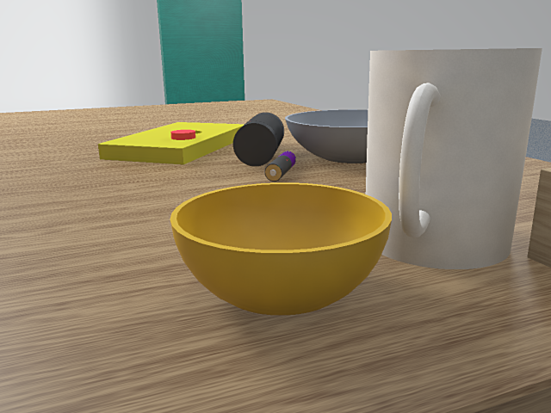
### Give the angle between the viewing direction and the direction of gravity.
72°

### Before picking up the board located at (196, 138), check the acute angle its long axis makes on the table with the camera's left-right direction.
72°

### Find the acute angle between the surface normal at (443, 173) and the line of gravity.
89°

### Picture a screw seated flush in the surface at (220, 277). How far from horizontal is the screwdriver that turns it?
17°

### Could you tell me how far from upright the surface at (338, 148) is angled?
40°

